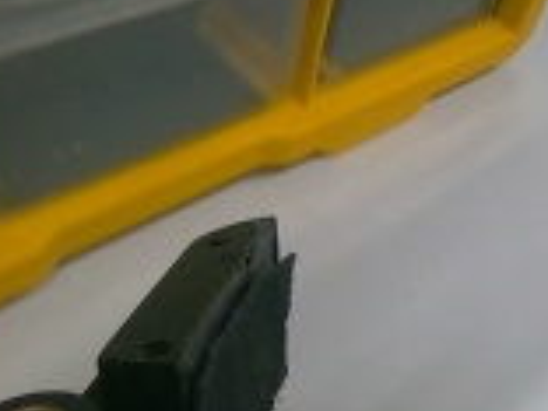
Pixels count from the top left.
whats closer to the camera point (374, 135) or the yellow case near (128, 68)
The yellow case near (128, 68) is closest.

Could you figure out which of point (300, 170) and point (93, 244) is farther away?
Point (300, 170) lies farther out.

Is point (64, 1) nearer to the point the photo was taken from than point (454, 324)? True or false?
True.

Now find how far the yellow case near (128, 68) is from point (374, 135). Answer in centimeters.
12.2 cm

